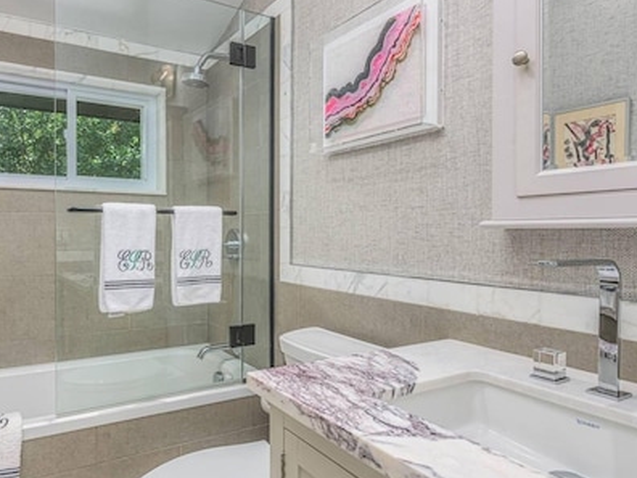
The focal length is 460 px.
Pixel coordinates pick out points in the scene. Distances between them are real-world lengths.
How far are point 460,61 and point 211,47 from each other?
1240mm

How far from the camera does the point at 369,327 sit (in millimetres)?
1645

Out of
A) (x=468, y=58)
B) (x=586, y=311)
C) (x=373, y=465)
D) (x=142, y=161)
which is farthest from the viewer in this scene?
(x=142, y=161)

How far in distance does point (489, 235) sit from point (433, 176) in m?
0.26

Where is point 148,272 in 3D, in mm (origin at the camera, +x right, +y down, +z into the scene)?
(-722, 143, 1845)

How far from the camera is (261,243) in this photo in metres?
2.20

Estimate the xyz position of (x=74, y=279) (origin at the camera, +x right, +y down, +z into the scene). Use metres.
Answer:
(-1.01, 0.17, 1.76)

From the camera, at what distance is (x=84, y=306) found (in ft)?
5.85

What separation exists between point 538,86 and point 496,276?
1.55 ft

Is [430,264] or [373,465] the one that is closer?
[373,465]

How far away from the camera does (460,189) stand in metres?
1.36

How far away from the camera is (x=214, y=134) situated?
2.12 m

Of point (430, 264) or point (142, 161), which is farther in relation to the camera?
point (142, 161)

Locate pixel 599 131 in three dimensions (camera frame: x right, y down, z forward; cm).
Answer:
(58, -23, 105)

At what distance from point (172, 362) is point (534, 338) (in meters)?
1.47

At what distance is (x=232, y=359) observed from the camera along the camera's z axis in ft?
7.09

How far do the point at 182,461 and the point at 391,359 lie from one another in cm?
93

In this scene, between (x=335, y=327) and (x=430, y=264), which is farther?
(x=335, y=327)

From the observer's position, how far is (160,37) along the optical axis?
1.98 meters

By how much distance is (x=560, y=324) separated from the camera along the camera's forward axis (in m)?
1.14

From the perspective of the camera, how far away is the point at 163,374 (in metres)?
1.95

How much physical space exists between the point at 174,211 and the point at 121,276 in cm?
36

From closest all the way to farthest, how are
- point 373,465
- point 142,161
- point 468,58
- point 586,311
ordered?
point 373,465 → point 586,311 → point 468,58 → point 142,161
